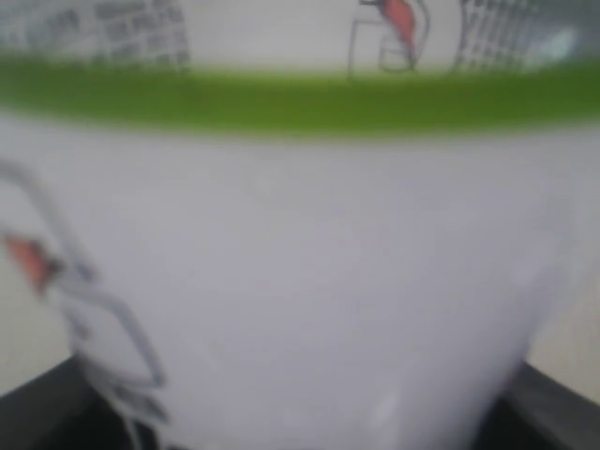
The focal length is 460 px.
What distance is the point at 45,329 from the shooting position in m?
0.182

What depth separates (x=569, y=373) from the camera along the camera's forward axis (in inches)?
5.51

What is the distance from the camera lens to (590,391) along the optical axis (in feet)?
0.444

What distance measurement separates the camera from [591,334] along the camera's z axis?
148 mm

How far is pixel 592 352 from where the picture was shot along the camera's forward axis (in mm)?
143
